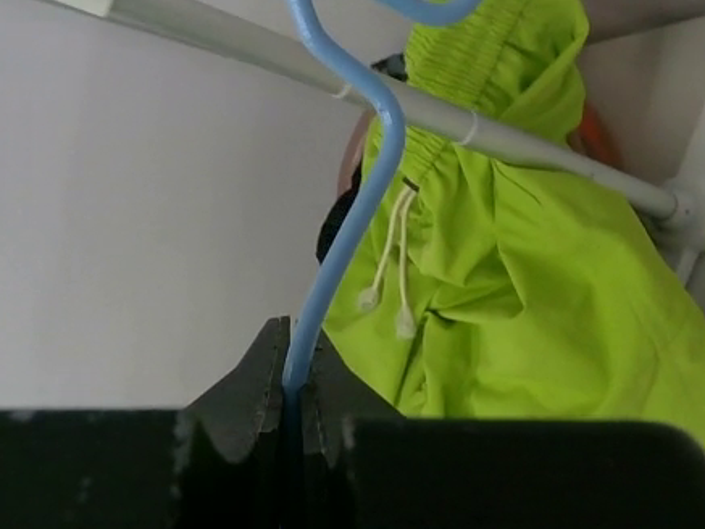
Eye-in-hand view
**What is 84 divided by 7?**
84 divided by 7 is 12.

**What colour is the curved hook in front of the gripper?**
Light blue

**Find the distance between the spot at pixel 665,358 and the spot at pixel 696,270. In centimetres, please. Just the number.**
11.6

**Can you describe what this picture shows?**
A dark gripper holds a light blue hook near a pale rail, with a bright yellow-green garment with drawstrings hanging behind it.

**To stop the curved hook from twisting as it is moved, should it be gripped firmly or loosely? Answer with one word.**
Firmly

